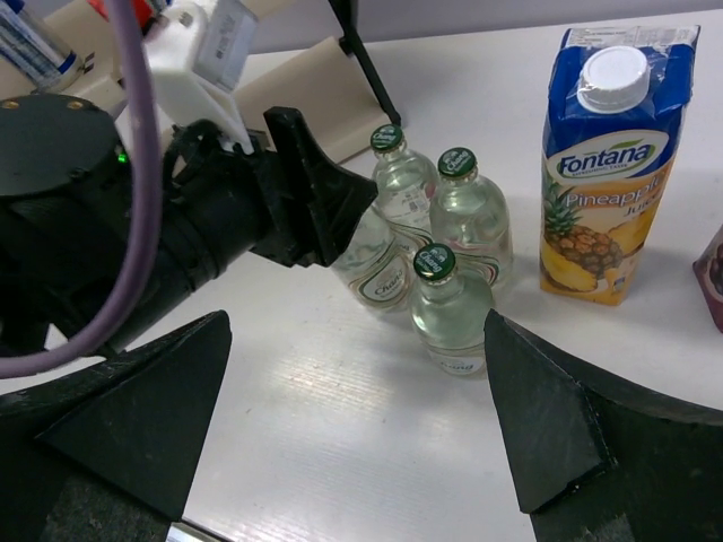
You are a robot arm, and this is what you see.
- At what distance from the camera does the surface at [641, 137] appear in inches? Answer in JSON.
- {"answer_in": 9.0}
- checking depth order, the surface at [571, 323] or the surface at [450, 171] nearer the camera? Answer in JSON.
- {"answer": "surface at [450, 171]"}
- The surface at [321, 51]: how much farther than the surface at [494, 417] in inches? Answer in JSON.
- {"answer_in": 12.5}
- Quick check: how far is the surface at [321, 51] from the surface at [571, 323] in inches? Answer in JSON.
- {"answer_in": 22.0}
